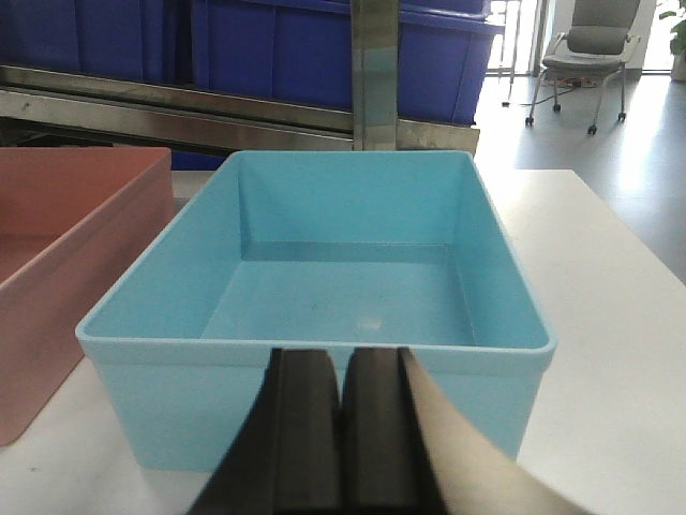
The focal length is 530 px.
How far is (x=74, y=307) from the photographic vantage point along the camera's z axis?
397 millimetres

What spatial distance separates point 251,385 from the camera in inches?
10.94

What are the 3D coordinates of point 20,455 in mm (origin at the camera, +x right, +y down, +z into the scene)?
(-203, 137, 337)

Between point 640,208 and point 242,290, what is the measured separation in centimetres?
231.9

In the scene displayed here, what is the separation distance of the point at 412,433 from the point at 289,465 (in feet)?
0.068

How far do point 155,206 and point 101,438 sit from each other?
240 millimetres

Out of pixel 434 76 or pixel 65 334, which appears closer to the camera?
pixel 65 334

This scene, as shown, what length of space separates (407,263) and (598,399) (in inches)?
8.48

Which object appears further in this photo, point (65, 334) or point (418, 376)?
point (65, 334)

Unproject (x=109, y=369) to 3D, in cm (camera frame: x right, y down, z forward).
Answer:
(-12.2, 6.8, 28.0)

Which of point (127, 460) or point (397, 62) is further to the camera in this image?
point (397, 62)

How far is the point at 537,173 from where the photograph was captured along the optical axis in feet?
2.492

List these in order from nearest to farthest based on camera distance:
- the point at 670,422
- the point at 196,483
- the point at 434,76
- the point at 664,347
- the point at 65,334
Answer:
the point at 196,483 < the point at 670,422 < the point at 65,334 < the point at 664,347 < the point at 434,76

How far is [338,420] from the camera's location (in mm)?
89

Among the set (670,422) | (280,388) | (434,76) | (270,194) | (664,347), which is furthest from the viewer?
(434,76)

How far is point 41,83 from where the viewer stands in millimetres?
808

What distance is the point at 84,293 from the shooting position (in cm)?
40.7

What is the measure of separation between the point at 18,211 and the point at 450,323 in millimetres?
481

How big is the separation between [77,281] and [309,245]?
0.238 meters

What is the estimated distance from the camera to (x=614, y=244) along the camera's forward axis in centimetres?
57.1

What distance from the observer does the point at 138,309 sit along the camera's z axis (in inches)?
13.15

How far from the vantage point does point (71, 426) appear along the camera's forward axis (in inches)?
14.11

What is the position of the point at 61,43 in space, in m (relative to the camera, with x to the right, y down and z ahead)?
(-0.426, -0.300, 0.811)
